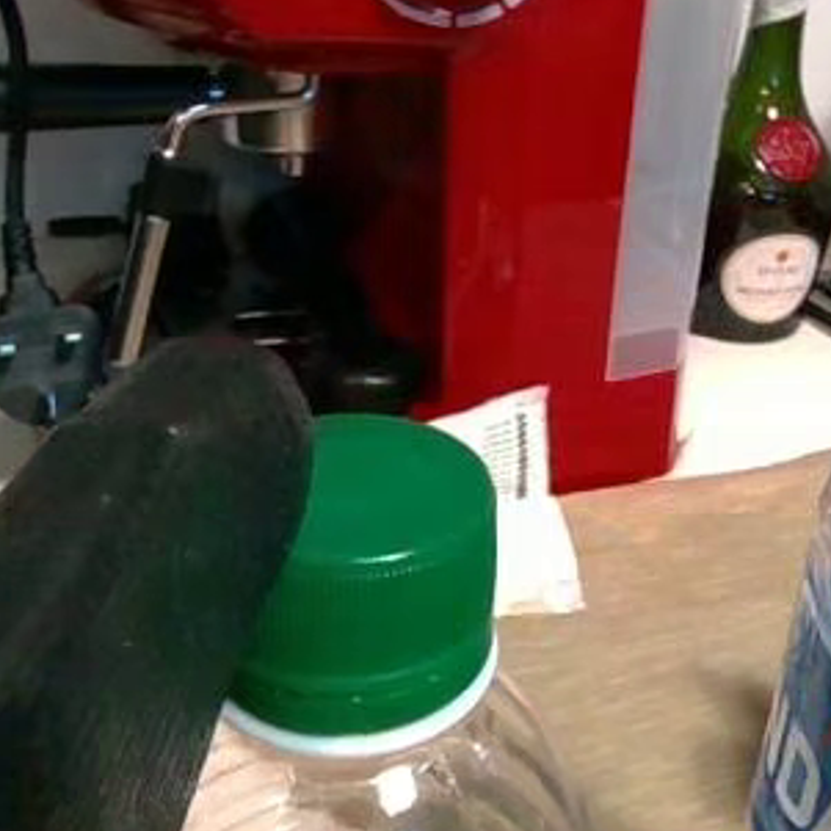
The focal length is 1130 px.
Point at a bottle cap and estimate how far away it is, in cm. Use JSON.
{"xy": [371, 636], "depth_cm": 10.3}
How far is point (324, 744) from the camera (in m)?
0.106
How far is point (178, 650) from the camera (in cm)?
7.1
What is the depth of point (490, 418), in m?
0.424
